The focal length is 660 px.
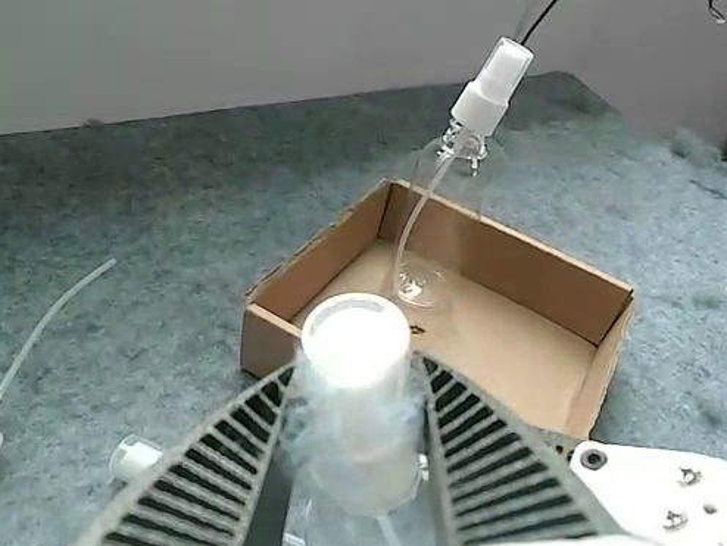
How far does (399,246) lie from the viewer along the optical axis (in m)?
0.390

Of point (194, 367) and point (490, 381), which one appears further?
point (490, 381)

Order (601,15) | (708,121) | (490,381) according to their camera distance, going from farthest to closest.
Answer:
(708,121) → (601,15) → (490,381)

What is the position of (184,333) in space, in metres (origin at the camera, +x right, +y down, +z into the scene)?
(-0.089, 0.030, 0.329)

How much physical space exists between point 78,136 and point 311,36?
193mm

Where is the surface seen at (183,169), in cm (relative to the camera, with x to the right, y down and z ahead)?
(-11.9, -6.8, 43.9)

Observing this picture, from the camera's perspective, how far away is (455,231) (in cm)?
37.3

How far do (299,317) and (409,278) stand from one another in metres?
0.079

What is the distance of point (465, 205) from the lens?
354 millimetres

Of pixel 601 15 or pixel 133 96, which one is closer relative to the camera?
pixel 133 96

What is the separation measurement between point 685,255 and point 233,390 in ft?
1.144

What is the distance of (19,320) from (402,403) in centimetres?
26.6

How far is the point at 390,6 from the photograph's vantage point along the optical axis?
55.0cm

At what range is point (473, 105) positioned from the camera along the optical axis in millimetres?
315

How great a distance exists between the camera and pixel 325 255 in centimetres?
35.9

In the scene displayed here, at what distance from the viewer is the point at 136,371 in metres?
0.305

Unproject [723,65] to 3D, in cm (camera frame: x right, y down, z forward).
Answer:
(49.4, -28.5, 92.9)

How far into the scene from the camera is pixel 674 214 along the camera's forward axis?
1.746ft

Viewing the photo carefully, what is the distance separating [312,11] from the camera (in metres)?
0.509

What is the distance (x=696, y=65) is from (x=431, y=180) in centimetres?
71.4

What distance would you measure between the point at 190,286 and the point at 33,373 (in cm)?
9.1

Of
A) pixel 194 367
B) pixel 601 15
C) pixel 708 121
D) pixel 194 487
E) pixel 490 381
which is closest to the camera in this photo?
pixel 194 487
